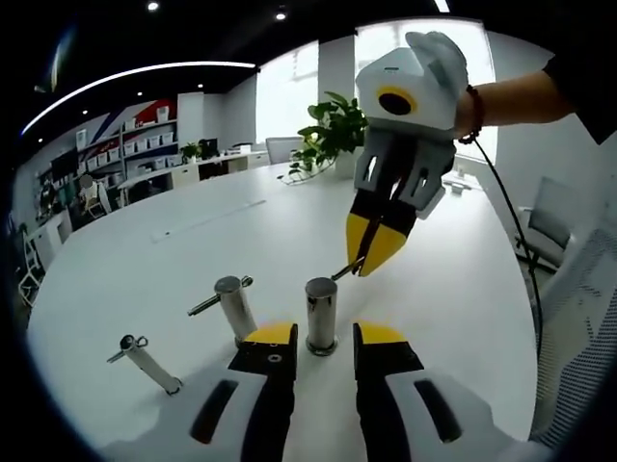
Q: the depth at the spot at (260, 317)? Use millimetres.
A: 176 millimetres.
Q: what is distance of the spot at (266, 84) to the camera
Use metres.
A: 3.247 metres.
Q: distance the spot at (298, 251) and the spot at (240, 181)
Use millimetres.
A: 621 millimetres.
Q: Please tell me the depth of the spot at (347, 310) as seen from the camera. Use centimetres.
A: 18.6 centimetres.
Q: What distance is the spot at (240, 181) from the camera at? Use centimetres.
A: 77.2 centimetres.
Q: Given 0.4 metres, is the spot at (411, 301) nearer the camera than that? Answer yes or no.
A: Yes.
